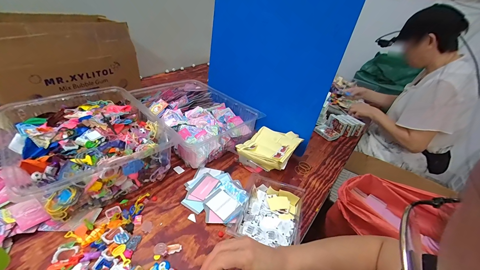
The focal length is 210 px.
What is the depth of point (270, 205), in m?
0.526
